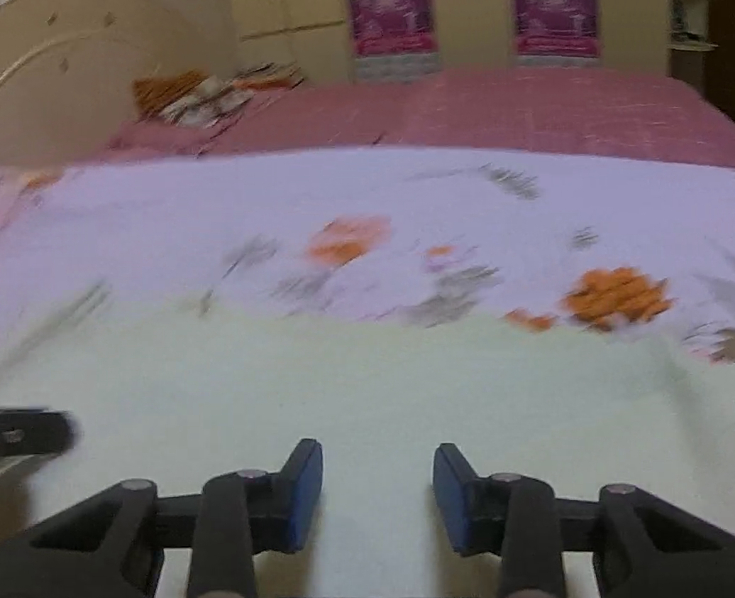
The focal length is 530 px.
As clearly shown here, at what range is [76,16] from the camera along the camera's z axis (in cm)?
136.9

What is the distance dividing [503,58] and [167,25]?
1.500m

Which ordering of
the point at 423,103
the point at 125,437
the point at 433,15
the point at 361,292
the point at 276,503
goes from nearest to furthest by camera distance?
the point at 276,503
the point at 125,437
the point at 361,292
the point at 423,103
the point at 433,15

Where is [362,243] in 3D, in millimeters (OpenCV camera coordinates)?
(-3, -36, 348)

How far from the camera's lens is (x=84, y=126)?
1495 mm

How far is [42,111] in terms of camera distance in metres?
1.313

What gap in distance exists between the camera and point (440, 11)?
2.177 meters

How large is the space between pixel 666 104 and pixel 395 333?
5.076 ft

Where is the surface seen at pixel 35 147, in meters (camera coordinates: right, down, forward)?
(-0.995, -0.466, 1.306)

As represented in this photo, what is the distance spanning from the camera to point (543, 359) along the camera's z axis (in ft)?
0.766

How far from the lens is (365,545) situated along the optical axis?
173 mm

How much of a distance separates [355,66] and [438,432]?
2.516m

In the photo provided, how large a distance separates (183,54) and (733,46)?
2866 millimetres

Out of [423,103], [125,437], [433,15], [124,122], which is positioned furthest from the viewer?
[433,15]

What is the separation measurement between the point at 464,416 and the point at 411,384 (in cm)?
3.2

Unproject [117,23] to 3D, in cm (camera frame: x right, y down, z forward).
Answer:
(-90.2, -100.2, 156.1)

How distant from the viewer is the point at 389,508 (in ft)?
0.607

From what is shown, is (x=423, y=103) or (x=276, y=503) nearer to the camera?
(x=276, y=503)

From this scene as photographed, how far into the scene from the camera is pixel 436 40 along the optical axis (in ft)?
7.433

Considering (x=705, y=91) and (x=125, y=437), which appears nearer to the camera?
(x=125, y=437)

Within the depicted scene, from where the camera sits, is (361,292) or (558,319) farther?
(361,292)

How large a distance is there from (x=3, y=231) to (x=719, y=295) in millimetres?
630

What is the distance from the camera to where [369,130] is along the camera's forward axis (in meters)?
1.452
